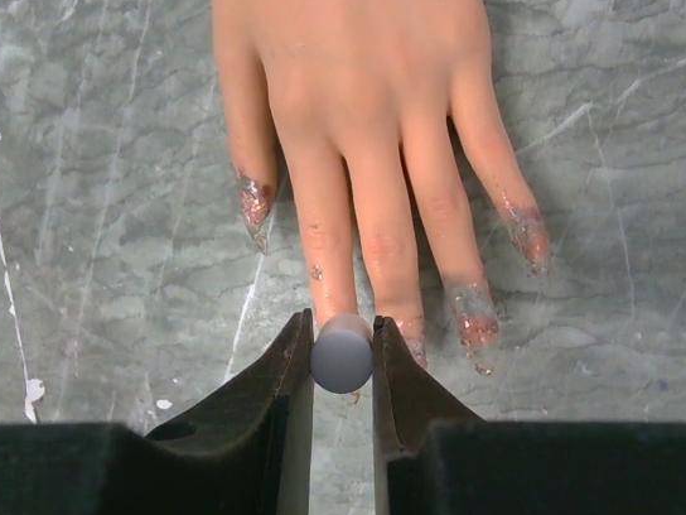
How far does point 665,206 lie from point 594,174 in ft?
0.07

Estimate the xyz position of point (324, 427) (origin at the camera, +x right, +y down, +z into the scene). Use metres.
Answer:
(-0.007, 0.070, 0.228)

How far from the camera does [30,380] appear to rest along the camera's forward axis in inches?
11.19

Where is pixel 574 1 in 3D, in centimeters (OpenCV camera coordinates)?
(6.8, -7.5, 15.7)

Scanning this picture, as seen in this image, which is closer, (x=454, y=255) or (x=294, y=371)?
(x=294, y=371)

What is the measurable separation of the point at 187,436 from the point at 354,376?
66 millimetres

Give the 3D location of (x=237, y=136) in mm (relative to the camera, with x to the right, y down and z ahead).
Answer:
(-35, -41, 186)

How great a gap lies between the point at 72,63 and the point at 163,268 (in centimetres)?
9.0

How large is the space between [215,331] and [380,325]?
12.2 centimetres

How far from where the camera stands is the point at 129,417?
0.27 meters

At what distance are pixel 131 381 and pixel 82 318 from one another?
37 millimetres

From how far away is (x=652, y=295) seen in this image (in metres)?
0.17

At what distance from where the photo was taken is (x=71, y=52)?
0.23 meters

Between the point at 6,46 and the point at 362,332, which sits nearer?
the point at 362,332

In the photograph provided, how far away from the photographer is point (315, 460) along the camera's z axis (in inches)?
9.20

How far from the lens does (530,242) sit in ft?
0.53

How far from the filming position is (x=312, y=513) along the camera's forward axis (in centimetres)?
24.2

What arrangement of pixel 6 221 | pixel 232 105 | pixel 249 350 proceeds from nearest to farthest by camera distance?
pixel 232 105 → pixel 249 350 → pixel 6 221

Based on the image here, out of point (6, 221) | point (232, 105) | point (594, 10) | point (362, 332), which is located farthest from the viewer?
point (6, 221)

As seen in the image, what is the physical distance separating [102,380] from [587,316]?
0.716 feet

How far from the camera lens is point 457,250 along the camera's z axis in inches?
6.69

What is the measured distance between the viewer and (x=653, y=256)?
167 mm

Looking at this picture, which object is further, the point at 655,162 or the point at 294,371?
the point at 655,162
